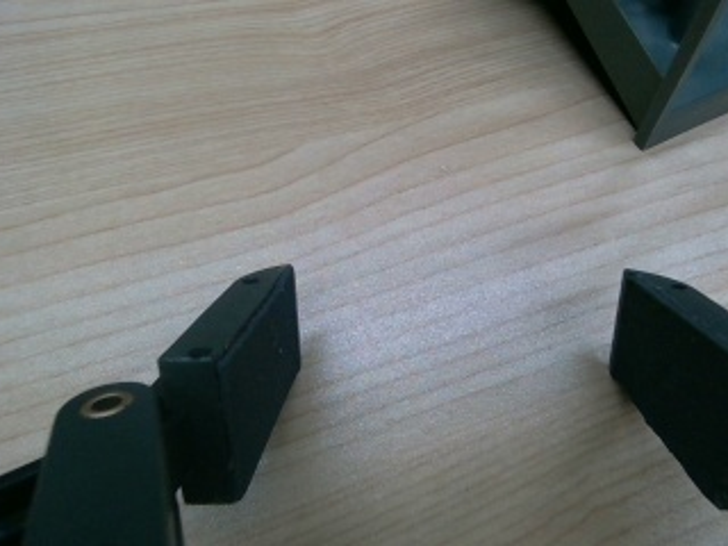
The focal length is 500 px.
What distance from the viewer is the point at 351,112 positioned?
0.485 feet

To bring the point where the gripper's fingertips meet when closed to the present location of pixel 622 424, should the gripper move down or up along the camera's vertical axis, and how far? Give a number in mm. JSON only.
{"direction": "down", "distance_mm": 25}

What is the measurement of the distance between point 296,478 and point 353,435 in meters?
0.014

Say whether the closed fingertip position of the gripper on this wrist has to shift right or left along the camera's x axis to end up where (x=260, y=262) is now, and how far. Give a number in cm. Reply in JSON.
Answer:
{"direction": "left", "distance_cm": 4.5}

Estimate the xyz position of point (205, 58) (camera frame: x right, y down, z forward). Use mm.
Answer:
(-50, -69, 163)

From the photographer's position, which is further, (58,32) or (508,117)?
(58,32)

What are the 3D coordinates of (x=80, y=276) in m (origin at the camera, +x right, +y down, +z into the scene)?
(-0.068, 0.001, 0.127)

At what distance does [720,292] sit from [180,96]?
15.8 cm

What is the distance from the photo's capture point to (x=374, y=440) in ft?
0.338

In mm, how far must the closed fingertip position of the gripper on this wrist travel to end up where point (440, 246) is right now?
18

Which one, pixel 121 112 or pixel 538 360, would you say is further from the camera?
pixel 121 112

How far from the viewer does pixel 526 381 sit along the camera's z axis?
4.17 inches

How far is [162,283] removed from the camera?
124mm

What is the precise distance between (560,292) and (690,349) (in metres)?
0.049

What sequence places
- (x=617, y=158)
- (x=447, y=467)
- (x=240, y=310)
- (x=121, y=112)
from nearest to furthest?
(x=240, y=310)
(x=447, y=467)
(x=617, y=158)
(x=121, y=112)

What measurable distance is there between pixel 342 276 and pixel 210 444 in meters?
0.061

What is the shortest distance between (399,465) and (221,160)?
0.309 feet

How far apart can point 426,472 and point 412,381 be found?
0.062 feet

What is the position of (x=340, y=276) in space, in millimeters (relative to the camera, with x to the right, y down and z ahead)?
(-5, 1, 122)

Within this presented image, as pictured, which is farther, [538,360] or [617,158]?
[617,158]

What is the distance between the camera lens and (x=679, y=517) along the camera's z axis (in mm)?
90

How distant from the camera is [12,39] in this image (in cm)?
17.2

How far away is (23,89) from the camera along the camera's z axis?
0.160 meters

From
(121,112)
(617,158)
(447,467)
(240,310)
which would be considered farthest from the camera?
(121,112)

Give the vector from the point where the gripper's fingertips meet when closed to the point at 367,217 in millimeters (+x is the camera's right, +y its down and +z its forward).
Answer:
(-19, -22, 17)

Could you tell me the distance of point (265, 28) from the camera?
0.169m

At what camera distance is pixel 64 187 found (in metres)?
0.141
